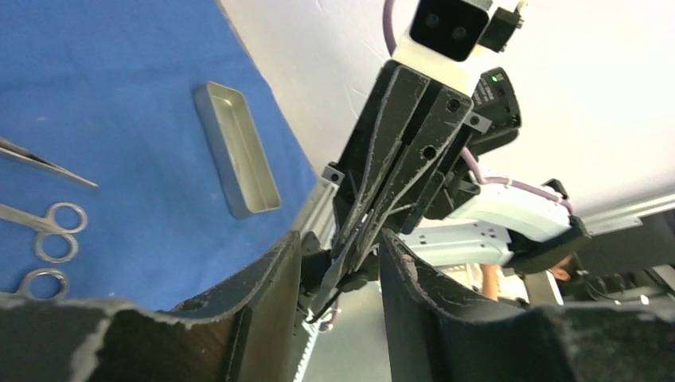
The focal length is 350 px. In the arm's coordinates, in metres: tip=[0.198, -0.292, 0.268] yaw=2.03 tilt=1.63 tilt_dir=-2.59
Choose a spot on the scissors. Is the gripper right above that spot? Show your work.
Scissors: pixel (45, 224)
Where the gripper would land: (38, 355)
Gap right in the image ≈ -0.046 m, ignoring height (the point only appears right of the landing spot because of the viewpoint)
Gap up in the image ≈ 0.084 m
Image right, in the arm's axes = (cos(yaw), sin(yaw)) = (cos(2.03), sin(2.03)) = (-0.443, 0.896)
Image up, in the arm's axes = (-sin(yaw), cos(yaw)) = (-0.896, -0.443)
Move = gap right * image right + gap up * image up = -0.046 * (-0.443, 0.896) + 0.084 * (-0.896, -0.443) = (-0.055, -0.078) m
Goal = tip + move = (0.198, -0.292) + (-0.055, -0.078) = (0.143, -0.370) m
Distance to move = sqrt((-0.055)^2 + (-0.078)^2) = 0.095 m
Lined up (within 0.02 m)? 0.095 >= 0.02, so no
